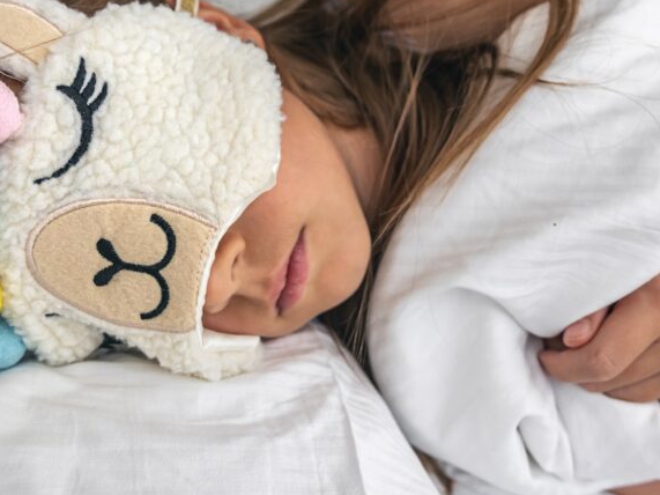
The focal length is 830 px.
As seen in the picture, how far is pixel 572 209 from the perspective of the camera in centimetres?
63

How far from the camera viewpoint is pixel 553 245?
2.07 ft

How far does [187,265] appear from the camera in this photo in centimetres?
53

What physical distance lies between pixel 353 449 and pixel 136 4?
0.34 meters

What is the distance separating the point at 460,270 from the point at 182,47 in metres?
0.26

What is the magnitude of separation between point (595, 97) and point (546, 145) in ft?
0.18

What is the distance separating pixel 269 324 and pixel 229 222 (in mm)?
120

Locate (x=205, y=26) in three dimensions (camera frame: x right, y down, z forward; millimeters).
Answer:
(-90, -159, 594)

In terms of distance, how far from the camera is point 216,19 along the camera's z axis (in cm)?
68

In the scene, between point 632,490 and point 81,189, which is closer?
point 81,189

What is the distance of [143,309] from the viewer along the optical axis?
544mm

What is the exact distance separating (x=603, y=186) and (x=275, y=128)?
10.0 inches

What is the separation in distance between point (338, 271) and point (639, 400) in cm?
26

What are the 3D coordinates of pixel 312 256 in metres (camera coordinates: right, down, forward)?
(-0.01, 0.01, 0.62)

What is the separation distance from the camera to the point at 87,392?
0.55 meters

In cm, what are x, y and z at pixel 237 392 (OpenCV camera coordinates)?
(-6, 10, 57)

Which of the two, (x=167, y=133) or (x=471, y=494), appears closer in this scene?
(x=167, y=133)

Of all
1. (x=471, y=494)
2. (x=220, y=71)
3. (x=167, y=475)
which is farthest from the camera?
(x=471, y=494)

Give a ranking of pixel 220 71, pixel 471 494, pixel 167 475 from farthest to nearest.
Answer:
1. pixel 471 494
2. pixel 220 71
3. pixel 167 475

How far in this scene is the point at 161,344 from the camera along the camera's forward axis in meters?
0.57

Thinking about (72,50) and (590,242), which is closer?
(72,50)

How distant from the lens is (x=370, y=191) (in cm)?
75

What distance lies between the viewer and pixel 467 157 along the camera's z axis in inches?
25.9
